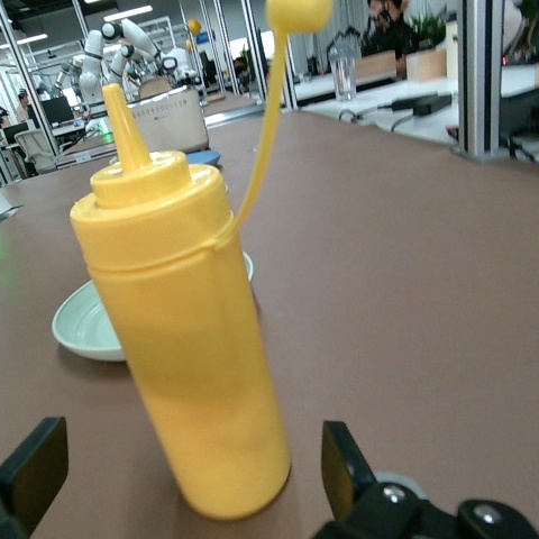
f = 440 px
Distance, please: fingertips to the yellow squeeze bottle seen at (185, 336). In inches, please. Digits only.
1.4

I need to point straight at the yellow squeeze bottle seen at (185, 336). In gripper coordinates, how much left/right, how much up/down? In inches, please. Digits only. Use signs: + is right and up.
(-0.2, 1.4)

